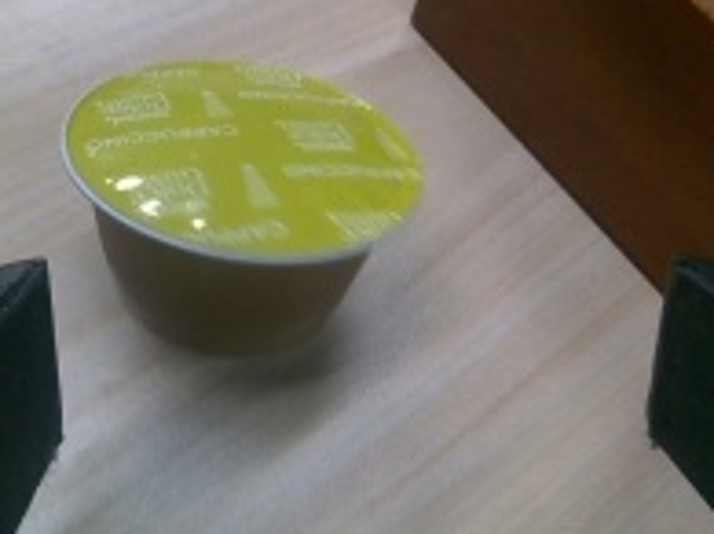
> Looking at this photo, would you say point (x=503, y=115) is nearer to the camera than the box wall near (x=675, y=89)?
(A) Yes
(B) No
B
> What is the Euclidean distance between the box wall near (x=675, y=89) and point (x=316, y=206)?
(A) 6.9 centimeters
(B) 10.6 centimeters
A
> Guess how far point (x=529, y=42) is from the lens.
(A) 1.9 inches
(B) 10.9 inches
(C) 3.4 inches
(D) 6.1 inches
D
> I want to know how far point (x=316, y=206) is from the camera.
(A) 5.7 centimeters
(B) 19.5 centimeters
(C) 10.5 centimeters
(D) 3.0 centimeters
C
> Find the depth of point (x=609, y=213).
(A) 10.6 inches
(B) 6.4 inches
B
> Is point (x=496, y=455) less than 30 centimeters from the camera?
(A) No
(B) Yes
B
